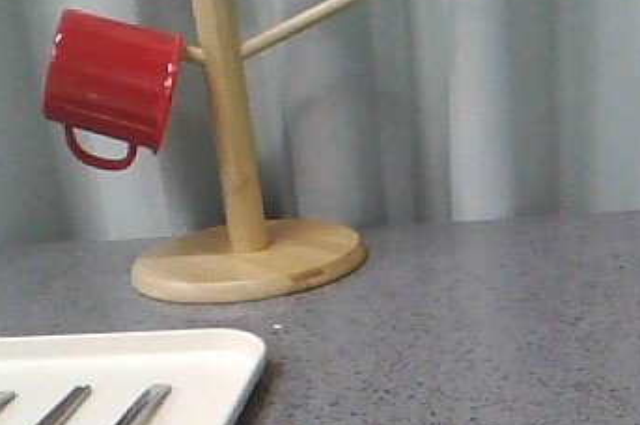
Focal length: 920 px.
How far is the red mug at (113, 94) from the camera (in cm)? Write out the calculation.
True span ≈ 6.7 cm
Endpoints: (48, 79), (171, 109)
Apparent span = √((171 − 48)² + (109 − 79)²) = 127 px
Depth = focal length × true span ÷ apparent span = 920 × 6.7 ÷ 127 = 48.5 cm
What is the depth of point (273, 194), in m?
0.69
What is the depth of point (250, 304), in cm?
53.1
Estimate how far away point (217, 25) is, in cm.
54.0
